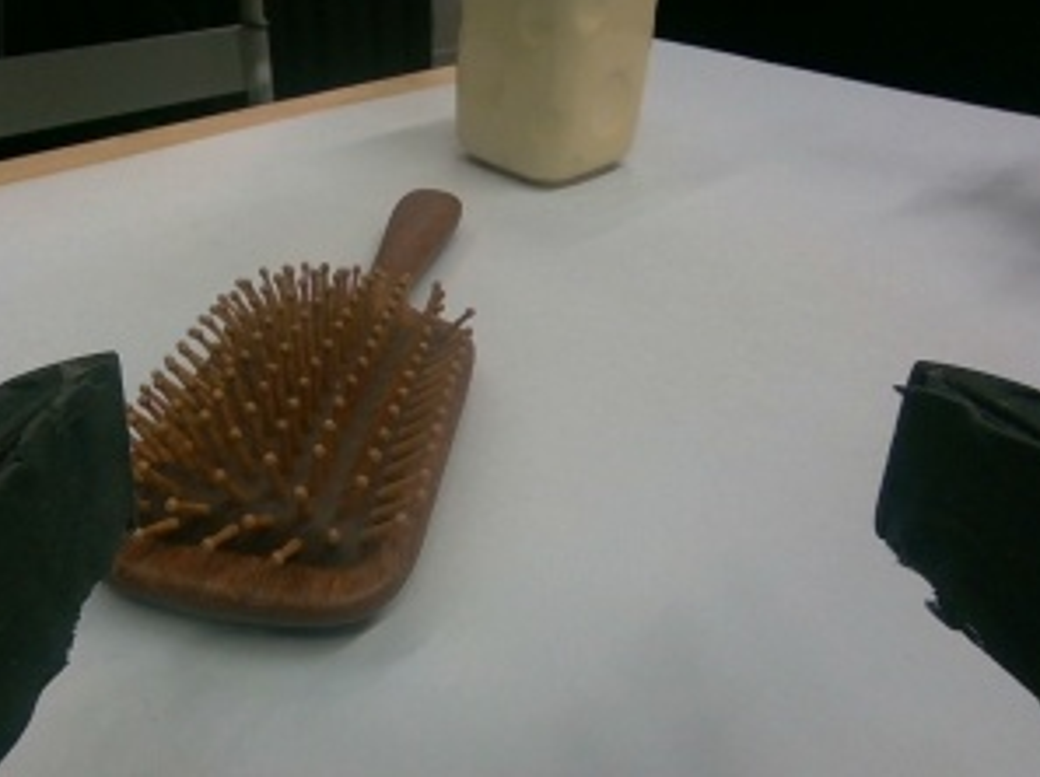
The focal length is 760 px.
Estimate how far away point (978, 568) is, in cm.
7.6
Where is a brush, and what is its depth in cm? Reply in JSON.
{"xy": [309, 442], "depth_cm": 18.9}
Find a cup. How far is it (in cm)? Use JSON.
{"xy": [558, 54], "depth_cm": 36.2}
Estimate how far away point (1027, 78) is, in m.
0.600
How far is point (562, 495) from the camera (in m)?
0.217
